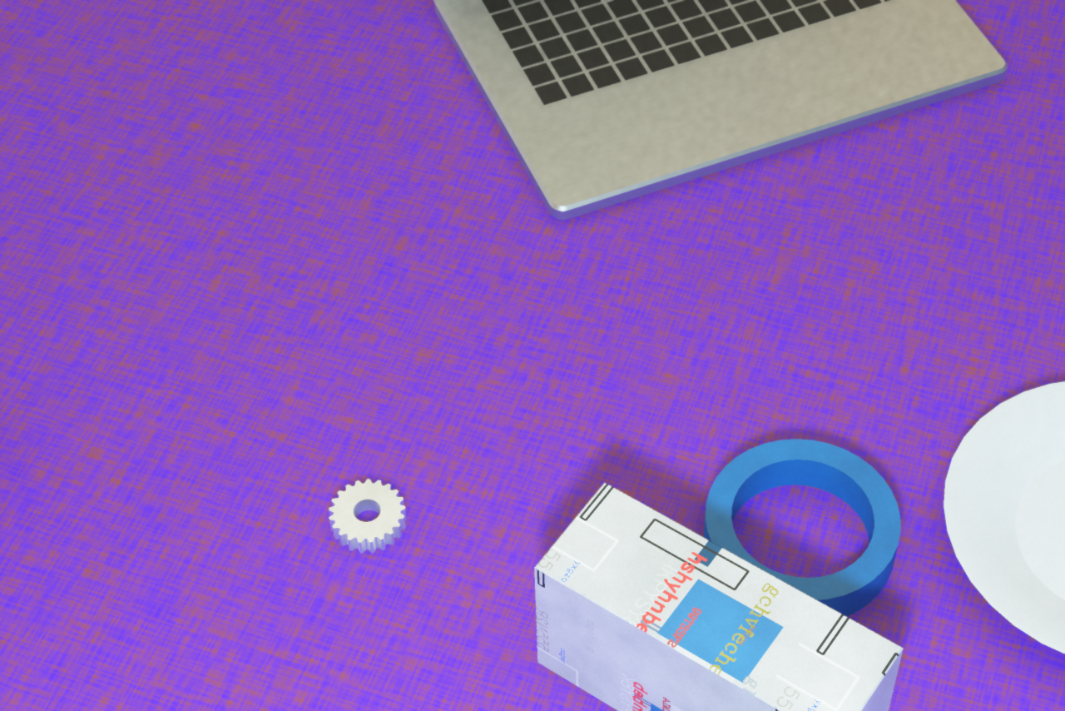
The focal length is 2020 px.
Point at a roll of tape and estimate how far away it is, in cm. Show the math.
Location: (826, 476)
Endpoints: (725, 466), (894, 559)
Size in the image = √((894 - 725)² + (559 - 466)²) = 193 px
Physical size ≈ 10.4 cm
Distance from the camera = focal length × physical size / size in the image = 2020 × 10.4 / 193 = 108.8 cm
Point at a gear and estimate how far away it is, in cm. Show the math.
Location: (371, 529)
Endpoints: (329, 519), (405, 512)
Size in the image = √((405 - 329)² + (519 - 512)²) = 76 px
Physical size ≈ 4.2 cm
Distance from the camera = focal length × physical size / size in the image = 2020 × 4.2 / 76 = 111.6 cm
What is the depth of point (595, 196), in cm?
124.4
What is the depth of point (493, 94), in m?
1.302
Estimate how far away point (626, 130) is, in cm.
127.9
